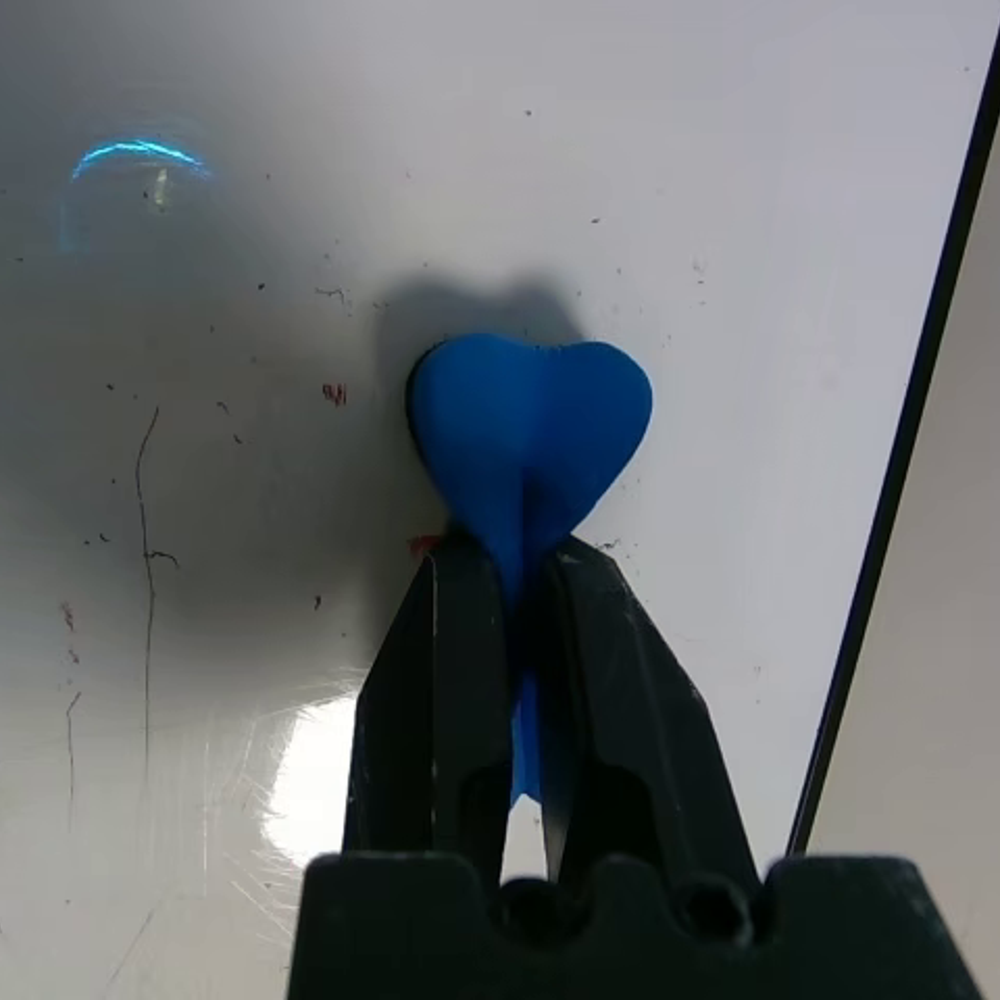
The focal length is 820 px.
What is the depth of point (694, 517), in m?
0.156
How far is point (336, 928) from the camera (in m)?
0.056
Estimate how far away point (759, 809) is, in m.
0.180
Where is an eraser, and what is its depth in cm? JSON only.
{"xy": [530, 432], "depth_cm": 12.0}
